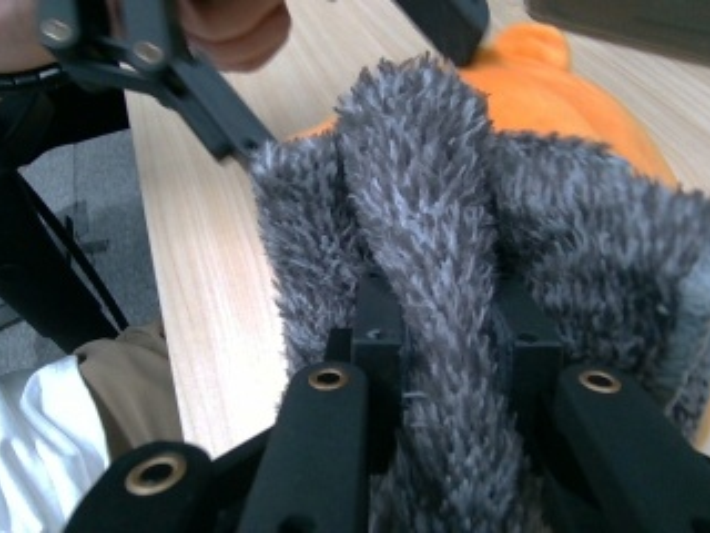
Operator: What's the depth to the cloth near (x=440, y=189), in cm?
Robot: approximately 8.0 cm
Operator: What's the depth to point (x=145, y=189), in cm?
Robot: approximately 31.4 cm
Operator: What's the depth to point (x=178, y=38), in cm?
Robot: approximately 12.9 cm
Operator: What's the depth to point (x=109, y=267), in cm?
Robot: approximately 125.8 cm
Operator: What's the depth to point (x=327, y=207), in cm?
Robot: approximately 9.2 cm
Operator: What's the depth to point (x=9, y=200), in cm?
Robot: approximately 37.4 cm
